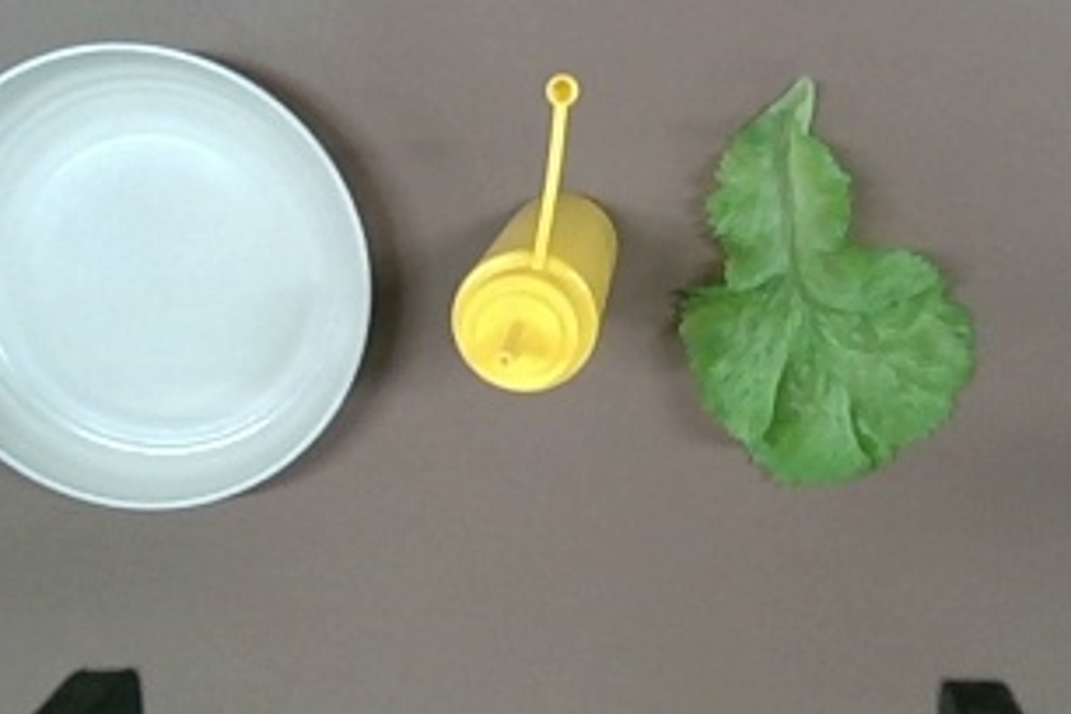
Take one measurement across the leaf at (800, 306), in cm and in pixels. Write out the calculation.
Real size ~ 14.2 cm
Edge pixels: (715, 181), (898, 451)
Apparent size = sqrt((898 - 715)**2 + (451 - 181)**2) = 326 px
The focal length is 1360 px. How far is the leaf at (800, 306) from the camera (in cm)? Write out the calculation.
Depth = focal length * real size / apparent size = 1360 * 14.2 / 326 = 59.2 cm
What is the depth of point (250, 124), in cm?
56.5
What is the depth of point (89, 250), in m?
0.58
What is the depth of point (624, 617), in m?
0.61
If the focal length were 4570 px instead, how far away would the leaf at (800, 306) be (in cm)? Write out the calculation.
Depth = focal length * real size / apparent size = 4570 * 14.2 / 326 = 199.1 cm
